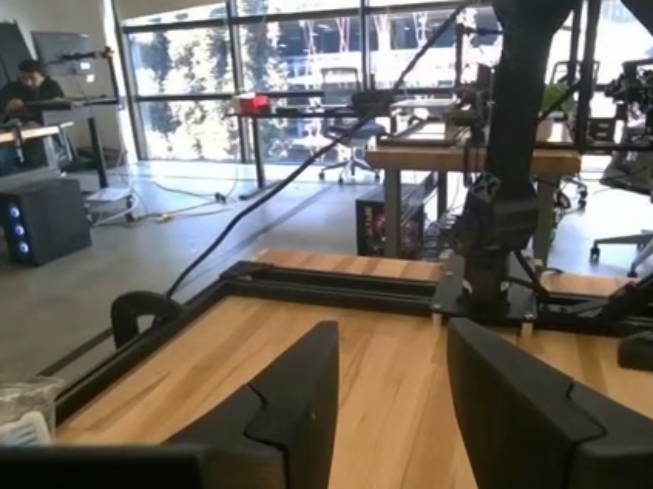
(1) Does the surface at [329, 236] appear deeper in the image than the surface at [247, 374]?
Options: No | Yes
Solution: Yes
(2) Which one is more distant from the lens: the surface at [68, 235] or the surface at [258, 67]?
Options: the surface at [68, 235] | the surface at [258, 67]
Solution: the surface at [258, 67]
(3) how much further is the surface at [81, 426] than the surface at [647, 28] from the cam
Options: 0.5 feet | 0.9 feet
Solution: 0.5 feet
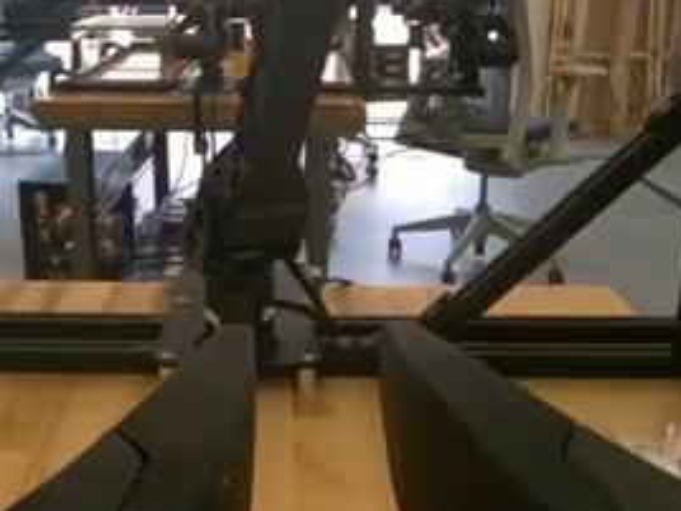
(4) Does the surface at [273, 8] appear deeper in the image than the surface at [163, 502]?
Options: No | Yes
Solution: Yes
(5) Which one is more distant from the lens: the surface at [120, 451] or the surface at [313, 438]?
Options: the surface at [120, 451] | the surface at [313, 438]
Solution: the surface at [313, 438]
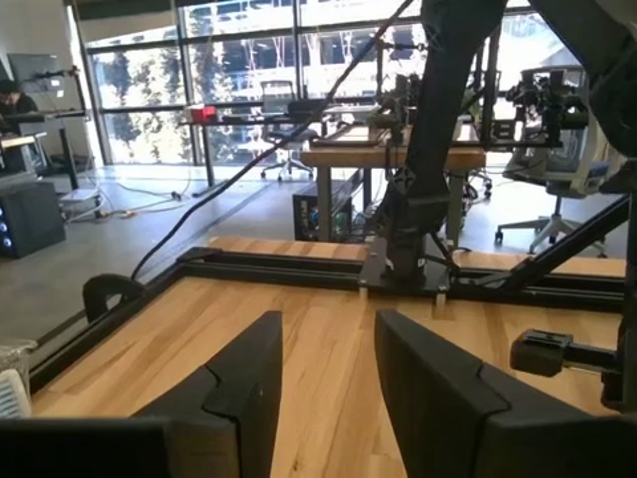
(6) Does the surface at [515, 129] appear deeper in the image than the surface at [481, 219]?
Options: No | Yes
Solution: No
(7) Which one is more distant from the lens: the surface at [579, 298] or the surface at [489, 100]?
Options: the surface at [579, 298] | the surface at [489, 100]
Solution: the surface at [489, 100]
